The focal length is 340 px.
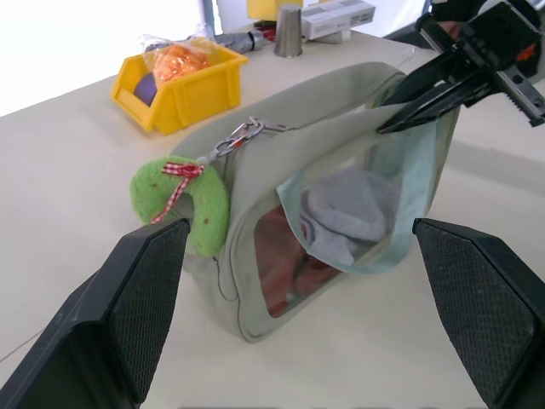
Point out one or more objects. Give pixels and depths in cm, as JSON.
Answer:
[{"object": "green plush keychain", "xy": [184, 200], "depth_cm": 19.8}]

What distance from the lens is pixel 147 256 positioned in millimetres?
73

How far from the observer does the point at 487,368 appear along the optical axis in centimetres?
6.9

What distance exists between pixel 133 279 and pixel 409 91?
0.794ft

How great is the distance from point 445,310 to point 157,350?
0.071 metres

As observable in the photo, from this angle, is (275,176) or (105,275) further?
(275,176)

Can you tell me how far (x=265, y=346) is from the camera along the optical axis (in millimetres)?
254

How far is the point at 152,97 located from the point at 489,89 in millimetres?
403

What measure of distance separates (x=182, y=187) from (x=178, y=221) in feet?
0.318

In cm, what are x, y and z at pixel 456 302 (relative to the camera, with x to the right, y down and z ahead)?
(4.4, 2.3, 8.0)

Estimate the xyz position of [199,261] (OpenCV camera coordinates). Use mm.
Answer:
(-50, 37, 230)

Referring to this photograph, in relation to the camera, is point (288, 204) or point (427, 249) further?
point (288, 204)

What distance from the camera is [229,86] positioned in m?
0.494

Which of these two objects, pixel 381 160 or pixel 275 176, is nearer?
pixel 275 176

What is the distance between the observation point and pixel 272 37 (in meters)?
0.717

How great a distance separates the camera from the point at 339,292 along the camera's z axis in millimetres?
287

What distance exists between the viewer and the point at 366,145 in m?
0.227

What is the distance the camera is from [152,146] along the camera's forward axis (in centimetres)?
45.2
